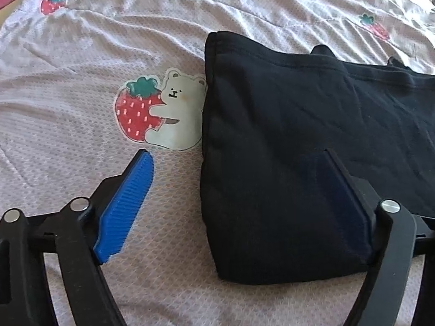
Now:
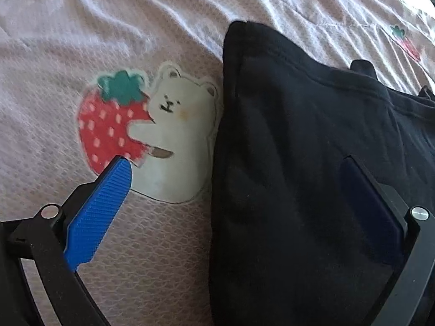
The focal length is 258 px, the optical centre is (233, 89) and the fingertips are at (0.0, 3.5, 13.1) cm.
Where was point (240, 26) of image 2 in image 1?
[213, 35]
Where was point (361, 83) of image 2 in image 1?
[315, 60]
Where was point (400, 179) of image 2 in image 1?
[356, 126]
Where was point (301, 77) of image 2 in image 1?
[261, 62]
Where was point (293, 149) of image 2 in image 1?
[254, 105]
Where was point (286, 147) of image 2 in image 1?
[249, 104]
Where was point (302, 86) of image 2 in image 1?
[262, 67]
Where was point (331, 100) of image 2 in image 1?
[288, 75]
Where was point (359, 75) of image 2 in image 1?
[314, 55]
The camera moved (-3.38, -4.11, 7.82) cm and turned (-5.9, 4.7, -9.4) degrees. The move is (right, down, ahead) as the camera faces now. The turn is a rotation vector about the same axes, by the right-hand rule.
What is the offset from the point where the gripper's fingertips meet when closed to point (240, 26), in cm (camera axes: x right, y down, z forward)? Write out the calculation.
Match in image 1: (213, 35)
Lens distortion: small
With the camera's turn undone = (213, 35) rotated by (5.9, -4.7, 9.4) degrees = (202, 2)
Parallax in x = 202 - 240 = -38 px
Pixels from centre = 202 - 233 = -31 px
Depth = (focal length × move right - pixels from centre × move ahead) / parallax = (258 × (-3.38) - (-31) × 7.82) / (-38) = (-872.04 - (-242.42)) / (-38) = -629.62 / (-38) = 16.6 cm
Right of the camera = (x - centre x) × depth / focal length = (240 - 233) × 16.6 / 258 = 0.5 cm
Down from the camera = (y - centre y) × depth / focal length = (26 - 89) × 16.6 / 258 = -4.1 cm
Offset = (right, down, depth) - fingertips = (0.5, -4.1, 16.6) - (0.0, 3.5, 13.1) = (0.5, -7.6, 3.5) cm
Between the fingers? no
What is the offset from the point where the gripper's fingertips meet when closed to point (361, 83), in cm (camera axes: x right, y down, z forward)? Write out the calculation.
Match in image 1: (315, 60)
Lens distortion: too large to triangulate
Depth by eye ≈ 19.8 cm
Right of the camera ≈ 10.8 cm
Down from the camera ≈ -0.5 cm
Offset = (right, down, depth) - fingertips = (10.8, -0.5, 19.8) - (0.0, 3.5, 13.1) = (10.8, -4.0, 6.7) cm
Between the fingers? no
